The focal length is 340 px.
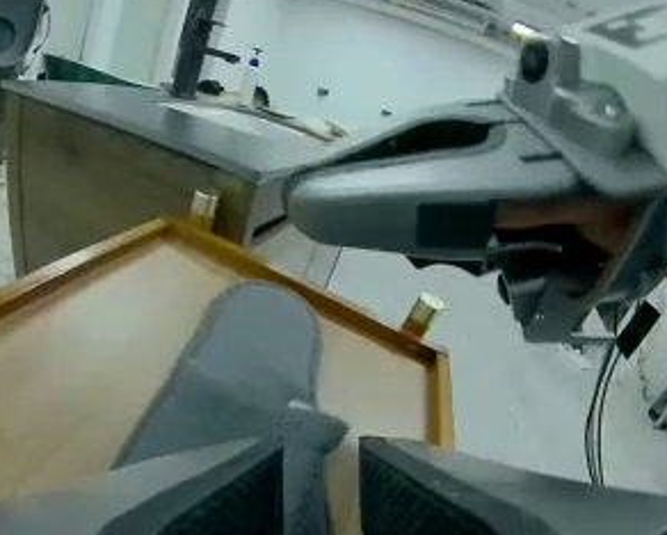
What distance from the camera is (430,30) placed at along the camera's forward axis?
4.175 metres

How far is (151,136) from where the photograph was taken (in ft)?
1.051

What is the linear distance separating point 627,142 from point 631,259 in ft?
0.151

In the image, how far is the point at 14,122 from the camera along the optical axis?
382 mm

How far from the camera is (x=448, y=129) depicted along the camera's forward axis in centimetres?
14.4

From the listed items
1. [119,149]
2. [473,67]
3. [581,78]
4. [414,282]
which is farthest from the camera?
[473,67]

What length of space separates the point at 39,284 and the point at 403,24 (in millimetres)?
5410

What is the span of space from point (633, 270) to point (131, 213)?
44.8 centimetres

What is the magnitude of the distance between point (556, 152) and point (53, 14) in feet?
12.358

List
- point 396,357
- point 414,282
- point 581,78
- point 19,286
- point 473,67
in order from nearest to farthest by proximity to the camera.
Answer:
point 581,78, point 19,286, point 396,357, point 414,282, point 473,67

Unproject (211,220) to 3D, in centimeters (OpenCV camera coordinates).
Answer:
(-11.9, -4.6, 32.3)

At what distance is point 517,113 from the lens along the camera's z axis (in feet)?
0.426

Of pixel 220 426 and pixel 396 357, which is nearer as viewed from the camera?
pixel 220 426

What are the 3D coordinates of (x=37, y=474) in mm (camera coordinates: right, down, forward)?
(-129, 91, 108)

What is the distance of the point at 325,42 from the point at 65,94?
5.195 meters

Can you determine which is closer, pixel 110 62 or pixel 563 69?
pixel 563 69

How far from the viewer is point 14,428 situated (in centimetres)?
11.7

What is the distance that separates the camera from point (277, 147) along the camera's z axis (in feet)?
1.500

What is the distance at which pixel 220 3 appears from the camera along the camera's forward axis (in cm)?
371.7

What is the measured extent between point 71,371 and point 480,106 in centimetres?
25.2

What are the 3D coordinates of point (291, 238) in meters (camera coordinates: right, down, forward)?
(-0.062, -0.042, 0.506)

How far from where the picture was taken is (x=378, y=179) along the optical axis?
118 millimetres

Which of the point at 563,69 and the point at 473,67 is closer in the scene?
the point at 563,69
